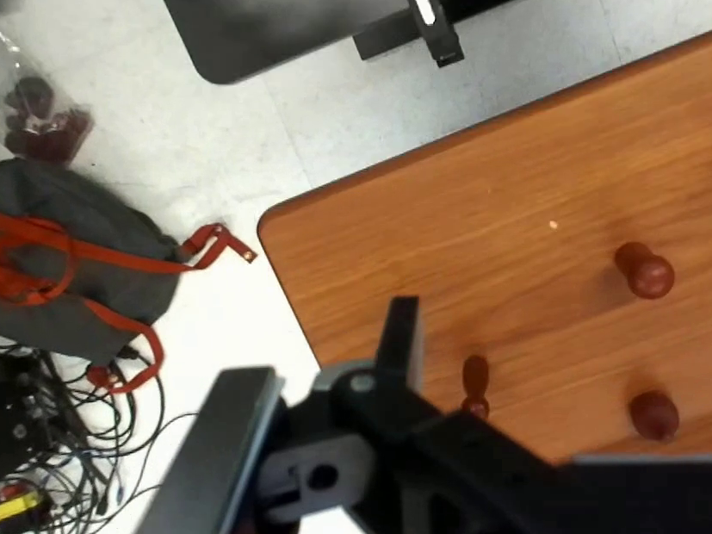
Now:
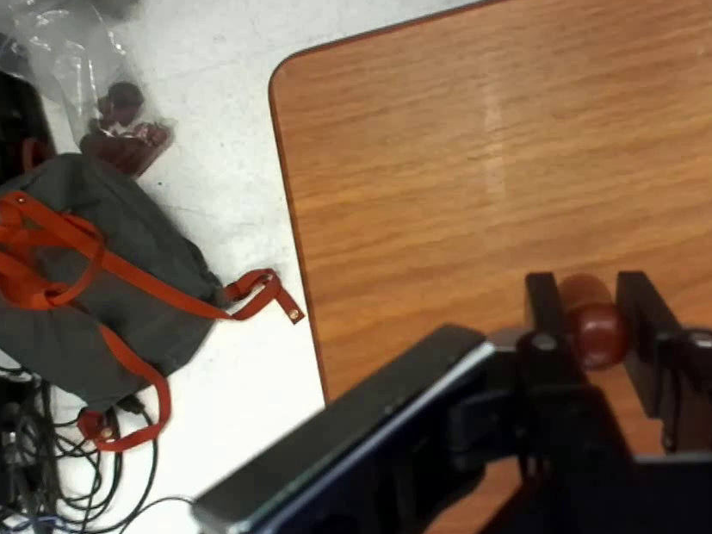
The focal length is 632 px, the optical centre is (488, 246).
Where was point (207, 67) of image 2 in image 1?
[105, 50]
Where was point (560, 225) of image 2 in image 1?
[433, 287]
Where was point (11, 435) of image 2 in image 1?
[30, 398]
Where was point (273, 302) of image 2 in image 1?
[227, 249]
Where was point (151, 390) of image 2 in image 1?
[140, 338]
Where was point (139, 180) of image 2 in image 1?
[71, 165]
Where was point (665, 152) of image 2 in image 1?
[479, 244]
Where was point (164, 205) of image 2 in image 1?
[103, 183]
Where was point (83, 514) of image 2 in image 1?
[114, 442]
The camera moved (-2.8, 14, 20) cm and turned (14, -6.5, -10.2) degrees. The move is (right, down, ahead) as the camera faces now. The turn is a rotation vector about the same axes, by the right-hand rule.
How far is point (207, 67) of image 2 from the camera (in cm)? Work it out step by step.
Same point in image 1: (105, 50)
Lens distortion: small
Without the rotation = (105, 50) rotated by (-14, 6.5, 10.2) degrees = (236, 165)
Disparity in y = 165 − 67 = 98 px
Pixels from centre = 165 − 246 = -81 px
Depth = (focal length × move down − pixels from centre × move ahead) ÷ disparity = (632 × 14 − (-81) × 20) ÷ 98 = (8848 − (-1620)) ÷ 98 = 10468 ÷ 98 = 106.8 cm
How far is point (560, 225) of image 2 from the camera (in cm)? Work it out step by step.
Same point in image 1: (433, 287)
Lens distortion: small
Without the rotation = (433, 287) rotated by (-14, 6.5, 10.2) degrees = (483, 442)
Disparity in y = 442 − 225 = 217 px
Pixels from centre = 442 − 246 = 196 px
Depth = (focal length × move down − pixels from centre × move ahead) ÷ disparity = (632 × 14 − 196 × 20) ÷ 217 = (8848 − 3920) ÷ 217 = 4928 ÷ 217 = 22.7 cm
